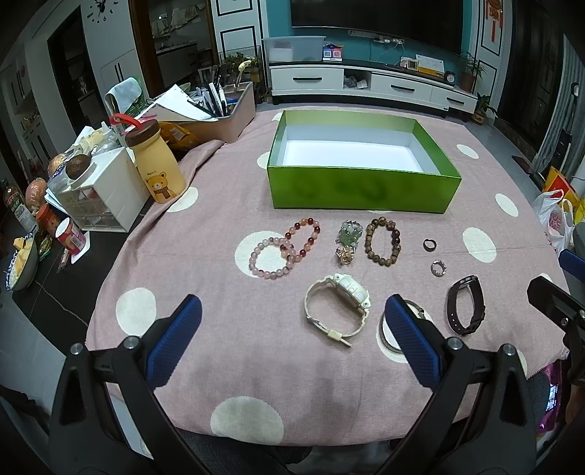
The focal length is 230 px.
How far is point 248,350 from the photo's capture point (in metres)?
0.204

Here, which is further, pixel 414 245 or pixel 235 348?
pixel 414 245

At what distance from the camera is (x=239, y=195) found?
352 mm

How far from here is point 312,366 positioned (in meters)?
0.191

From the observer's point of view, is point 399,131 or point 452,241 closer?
point 452,241

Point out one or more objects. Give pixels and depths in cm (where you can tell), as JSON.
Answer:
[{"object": "yellow bear bottle", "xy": [157, 164], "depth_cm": 30.4}, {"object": "empty green box", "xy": [362, 194], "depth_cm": 29.1}, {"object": "pink bead bracelet", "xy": [272, 258]}, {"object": "white watch", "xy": [338, 307], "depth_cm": 23.0}, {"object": "brown bead bracelet", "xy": [382, 243]}, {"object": "red bead bracelet", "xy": [303, 238]}]

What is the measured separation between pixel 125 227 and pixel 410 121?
0.580 metres

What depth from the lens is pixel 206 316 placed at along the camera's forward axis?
228mm

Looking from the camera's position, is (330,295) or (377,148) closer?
(330,295)

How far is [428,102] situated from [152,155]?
2213 mm

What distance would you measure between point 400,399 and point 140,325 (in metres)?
0.306

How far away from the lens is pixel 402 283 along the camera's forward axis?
0.787 feet

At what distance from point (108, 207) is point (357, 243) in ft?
1.243

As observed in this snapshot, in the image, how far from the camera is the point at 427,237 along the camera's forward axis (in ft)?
0.912

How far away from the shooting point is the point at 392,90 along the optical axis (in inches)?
60.10

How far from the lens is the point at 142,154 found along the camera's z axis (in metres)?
0.281

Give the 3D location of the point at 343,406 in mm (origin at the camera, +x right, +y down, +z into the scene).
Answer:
(48, 166, 162)

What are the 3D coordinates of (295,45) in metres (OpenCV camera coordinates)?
(0.026, -1.472, 1.320)
